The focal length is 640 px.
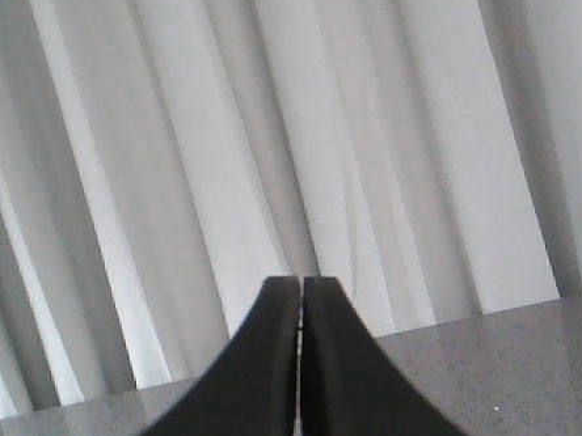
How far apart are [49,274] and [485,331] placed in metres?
0.544

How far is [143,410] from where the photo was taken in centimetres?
80.1

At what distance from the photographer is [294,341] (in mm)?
93

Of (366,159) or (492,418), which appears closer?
(492,418)

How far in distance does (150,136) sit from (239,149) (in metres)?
0.117

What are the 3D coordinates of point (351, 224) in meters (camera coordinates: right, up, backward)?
(0.075, -0.008, -0.794)

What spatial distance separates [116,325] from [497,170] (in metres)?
0.526

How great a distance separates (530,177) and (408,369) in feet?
0.917

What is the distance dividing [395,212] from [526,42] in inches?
10.00

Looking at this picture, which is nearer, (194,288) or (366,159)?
(366,159)

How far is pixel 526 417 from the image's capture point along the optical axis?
0.581 m

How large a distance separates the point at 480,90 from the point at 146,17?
405 millimetres

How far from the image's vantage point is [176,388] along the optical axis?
0.835 m

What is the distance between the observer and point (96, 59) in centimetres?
77.6

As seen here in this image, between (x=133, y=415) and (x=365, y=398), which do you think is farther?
(x=133, y=415)

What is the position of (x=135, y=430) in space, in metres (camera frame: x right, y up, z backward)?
(-0.175, -0.238, -0.759)

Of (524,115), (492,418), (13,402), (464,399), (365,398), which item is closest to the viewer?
(365,398)

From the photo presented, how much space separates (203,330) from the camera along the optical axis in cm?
85.9

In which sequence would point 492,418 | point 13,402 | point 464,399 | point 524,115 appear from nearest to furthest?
point 492,418
point 464,399
point 524,115
point 13,402

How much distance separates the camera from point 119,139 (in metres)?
0.802

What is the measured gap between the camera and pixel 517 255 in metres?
0.793

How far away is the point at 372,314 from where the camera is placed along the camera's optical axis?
0.825m

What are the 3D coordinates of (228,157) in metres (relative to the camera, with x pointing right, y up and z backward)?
(-0.076, 0.073, -0.783)
